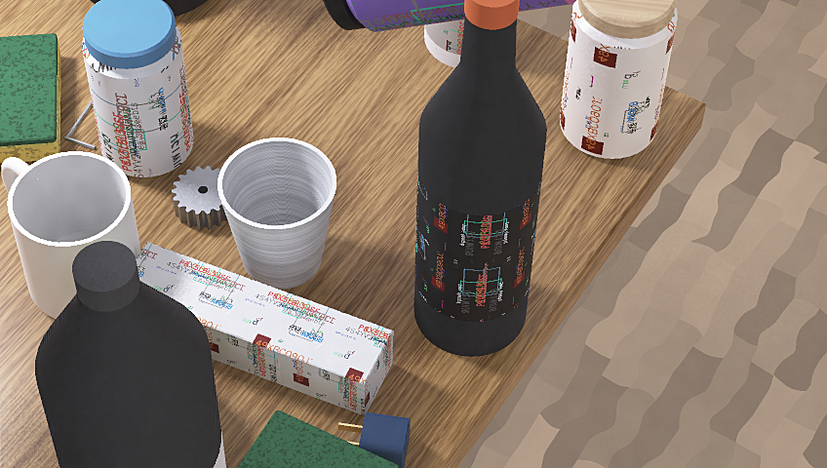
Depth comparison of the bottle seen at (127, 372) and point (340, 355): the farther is point (340, 355).
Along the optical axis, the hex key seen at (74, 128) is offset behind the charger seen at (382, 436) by 184 millimeters.
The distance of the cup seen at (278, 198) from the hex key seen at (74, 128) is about 178 millimeters.
